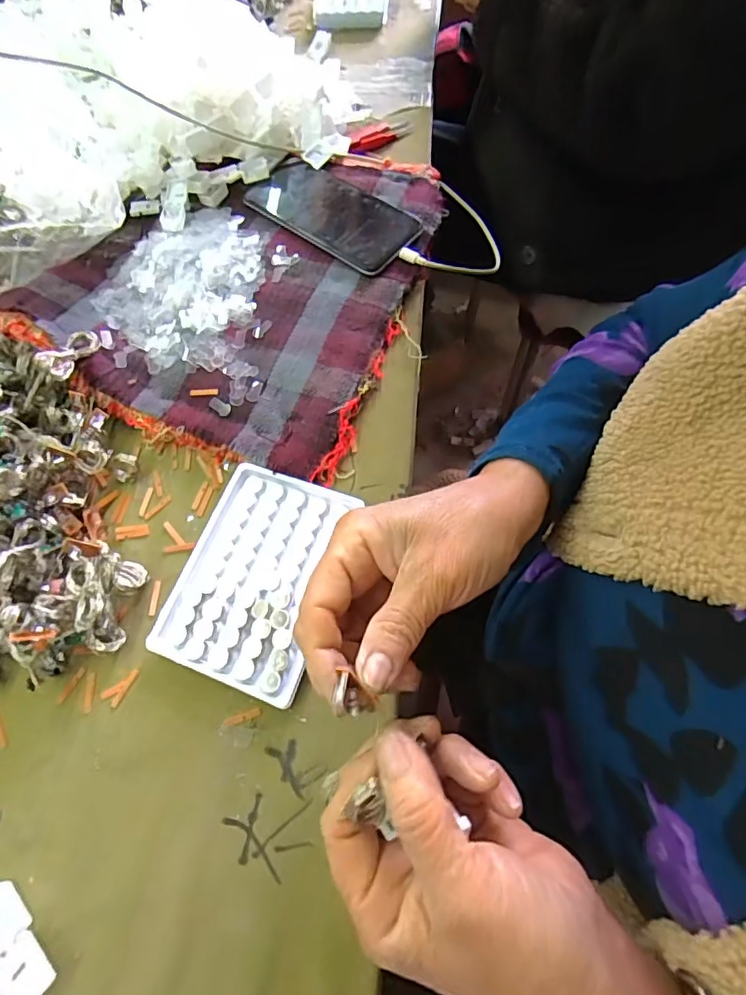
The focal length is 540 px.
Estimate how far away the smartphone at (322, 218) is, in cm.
48.5
